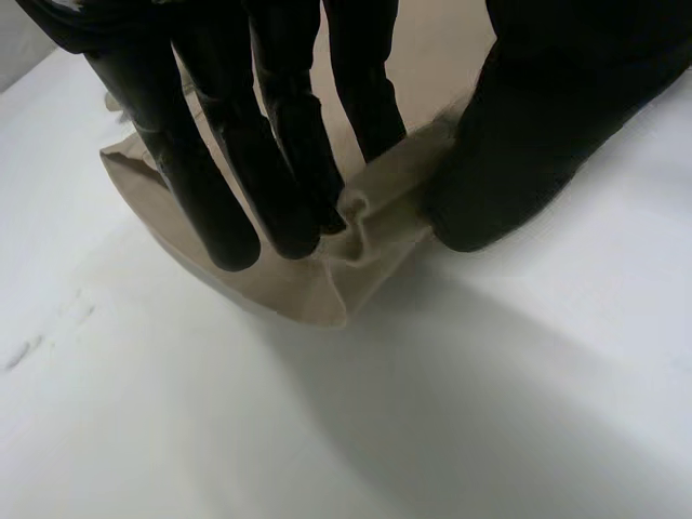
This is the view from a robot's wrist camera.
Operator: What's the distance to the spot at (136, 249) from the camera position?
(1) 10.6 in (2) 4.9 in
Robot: (1) 10.6 in
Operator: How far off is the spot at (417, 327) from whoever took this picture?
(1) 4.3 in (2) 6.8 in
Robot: (2) 6.8 in
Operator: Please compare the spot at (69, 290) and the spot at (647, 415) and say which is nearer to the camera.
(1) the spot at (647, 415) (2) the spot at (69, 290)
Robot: (1) the spot at (647, 415)
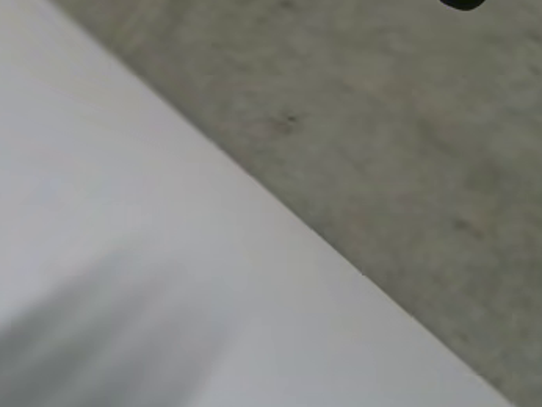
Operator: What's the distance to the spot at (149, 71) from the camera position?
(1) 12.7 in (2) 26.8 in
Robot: (2) 26.8 in
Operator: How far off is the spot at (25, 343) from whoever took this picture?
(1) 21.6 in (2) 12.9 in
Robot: (2) 12.9 in
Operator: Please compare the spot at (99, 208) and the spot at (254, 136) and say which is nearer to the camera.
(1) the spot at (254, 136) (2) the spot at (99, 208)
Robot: (2) the spot at (99, 208)
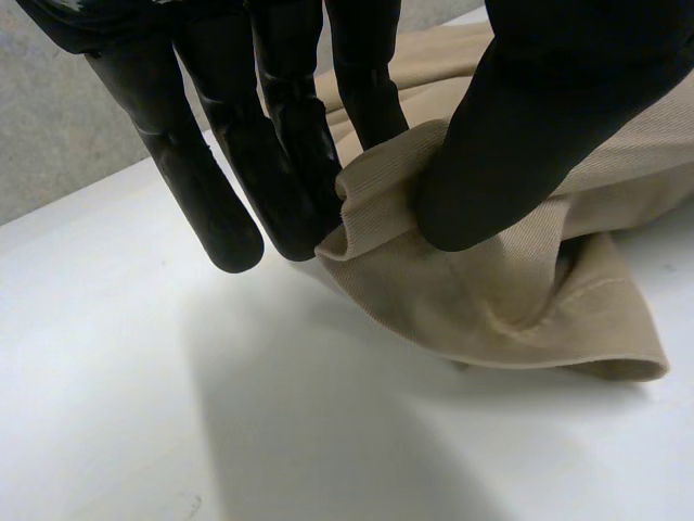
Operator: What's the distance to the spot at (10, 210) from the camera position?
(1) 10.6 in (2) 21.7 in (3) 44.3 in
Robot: (2) 21.7 in
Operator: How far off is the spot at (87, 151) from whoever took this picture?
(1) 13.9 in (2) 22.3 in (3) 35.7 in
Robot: (2) 22.3 in
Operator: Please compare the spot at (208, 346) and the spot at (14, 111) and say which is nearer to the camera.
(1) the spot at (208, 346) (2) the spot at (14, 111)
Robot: (1) the spot at (208, 346)
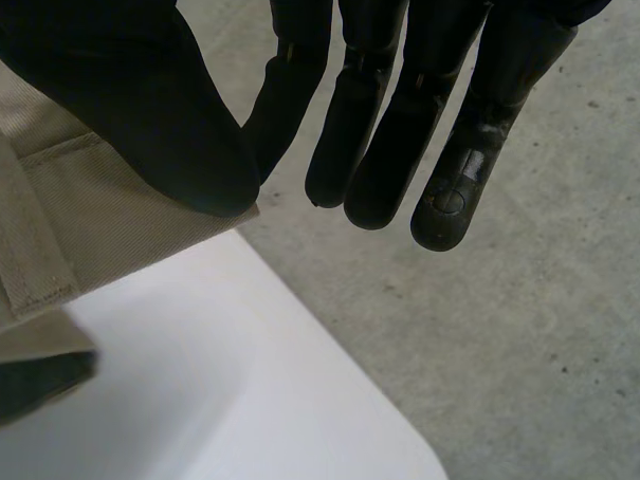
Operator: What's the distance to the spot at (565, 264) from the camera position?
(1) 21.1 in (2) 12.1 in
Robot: (1) 21.1 in
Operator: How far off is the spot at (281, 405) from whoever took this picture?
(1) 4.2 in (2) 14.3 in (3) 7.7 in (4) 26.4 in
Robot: (2) 14.3 in
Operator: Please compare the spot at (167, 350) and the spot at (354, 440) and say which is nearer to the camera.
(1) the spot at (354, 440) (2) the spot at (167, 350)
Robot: (2) the spot at (167, 350)
